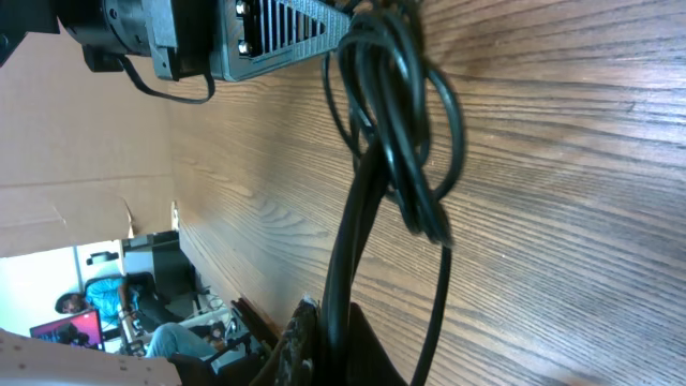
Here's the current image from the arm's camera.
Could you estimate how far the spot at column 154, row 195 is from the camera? 89.6 cm
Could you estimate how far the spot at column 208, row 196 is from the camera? 68.8 cm
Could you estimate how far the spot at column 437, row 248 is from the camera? 26.2 cm
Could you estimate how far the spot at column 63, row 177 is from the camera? 76.4 cm
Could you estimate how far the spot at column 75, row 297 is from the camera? 394.2 cm
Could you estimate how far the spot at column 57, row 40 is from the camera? 70.3 cm
